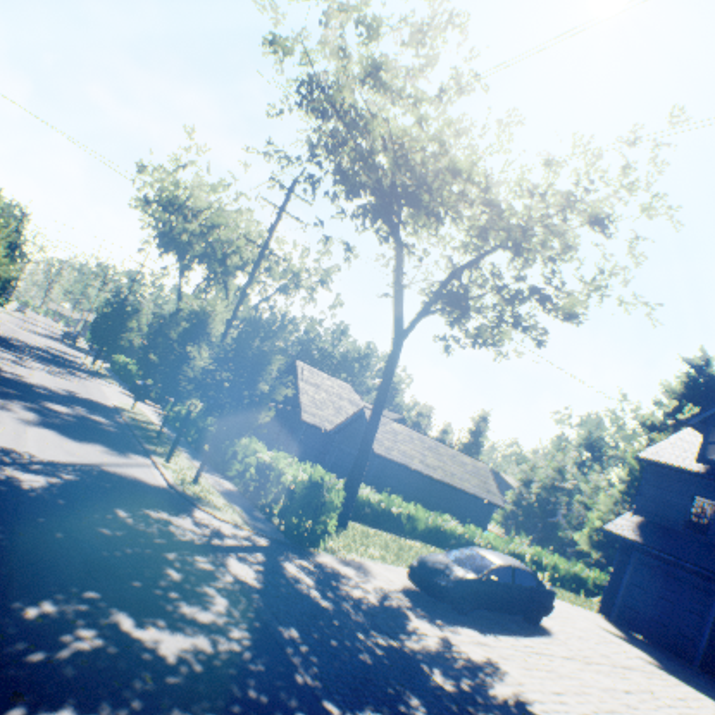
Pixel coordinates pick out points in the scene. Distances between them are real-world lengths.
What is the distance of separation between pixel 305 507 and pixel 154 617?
355 inches

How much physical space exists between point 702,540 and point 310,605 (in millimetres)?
17762

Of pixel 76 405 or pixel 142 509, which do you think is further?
pixel 76 405

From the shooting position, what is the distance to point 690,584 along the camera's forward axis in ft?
72.0

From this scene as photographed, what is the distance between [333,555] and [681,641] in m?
14.1

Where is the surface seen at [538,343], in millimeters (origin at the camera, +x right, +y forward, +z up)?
(7447, 23503, 539)

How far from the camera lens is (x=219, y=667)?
7.63m

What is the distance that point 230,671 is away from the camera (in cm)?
766

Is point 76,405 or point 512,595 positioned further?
point 76,405

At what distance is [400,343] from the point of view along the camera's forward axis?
78.6 ft

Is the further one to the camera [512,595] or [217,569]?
[512,595]

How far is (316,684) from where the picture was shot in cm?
840

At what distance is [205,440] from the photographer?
87.4 ft

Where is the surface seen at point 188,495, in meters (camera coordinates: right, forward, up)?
(-5.24, 16.65, -4.26)

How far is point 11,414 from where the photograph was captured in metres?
17.3

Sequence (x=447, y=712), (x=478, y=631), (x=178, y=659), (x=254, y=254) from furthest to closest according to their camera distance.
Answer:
(x=254, y=254) > (x=478, y=631) > (x=447, y=712) > (x=178, y=659)

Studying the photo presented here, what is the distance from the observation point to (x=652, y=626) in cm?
2232

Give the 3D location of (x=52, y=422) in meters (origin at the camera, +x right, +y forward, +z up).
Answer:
(-10.82, 18.83, -2.34)

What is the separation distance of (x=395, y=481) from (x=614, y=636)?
15.0 m

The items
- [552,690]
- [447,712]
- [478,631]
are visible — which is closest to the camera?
[447,712]

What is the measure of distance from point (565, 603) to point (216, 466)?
15379 millimetres

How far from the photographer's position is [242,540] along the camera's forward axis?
47.8 feet

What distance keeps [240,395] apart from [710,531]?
18.7 metres
